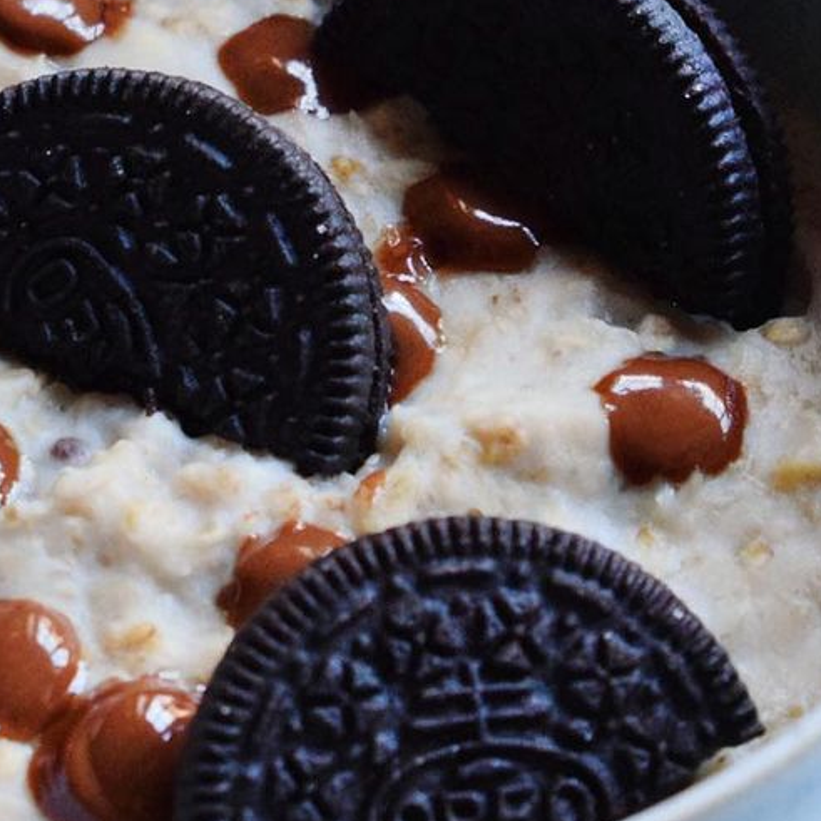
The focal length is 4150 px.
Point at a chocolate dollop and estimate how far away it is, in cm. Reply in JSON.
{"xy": [114, 763], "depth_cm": 31.3}
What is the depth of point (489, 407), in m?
0.34
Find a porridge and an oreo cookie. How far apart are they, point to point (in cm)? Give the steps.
Porridge: pixel (149, 494), depth ≈ 33.2 cm
Oreo cookie: pixel (442, 711), depth ≈ 30.7 cm
Offset across the image ≈ 2.7 cm
Depth offset = 33.2 - 30.7 = 2.5 cm
Distance = sqrt(offset across the image^2 + depth offset^2) = sqrt(2.7^2 + 2.5^2) = 3.7 cm
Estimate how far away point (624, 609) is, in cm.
31.1
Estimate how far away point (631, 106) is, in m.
0.35
